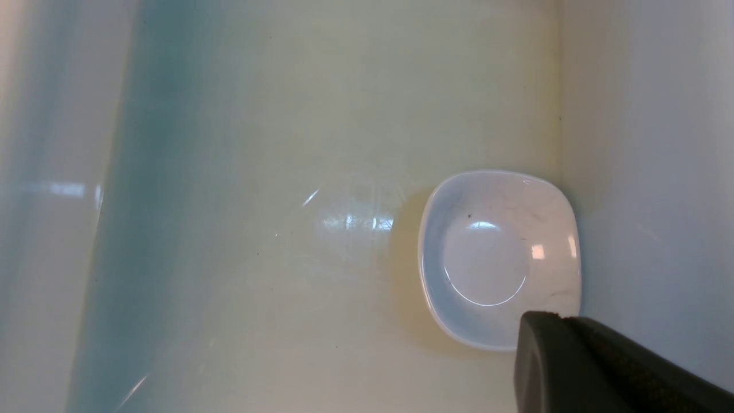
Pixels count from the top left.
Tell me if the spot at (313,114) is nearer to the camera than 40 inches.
yes
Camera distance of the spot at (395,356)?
14.1 inches
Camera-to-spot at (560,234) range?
15.3 inches
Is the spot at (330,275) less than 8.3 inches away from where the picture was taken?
no
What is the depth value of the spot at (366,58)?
15.1 inches
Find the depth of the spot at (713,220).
11.5 inches
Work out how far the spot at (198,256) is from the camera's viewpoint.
13.1 inches
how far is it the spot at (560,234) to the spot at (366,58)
7.7 inches
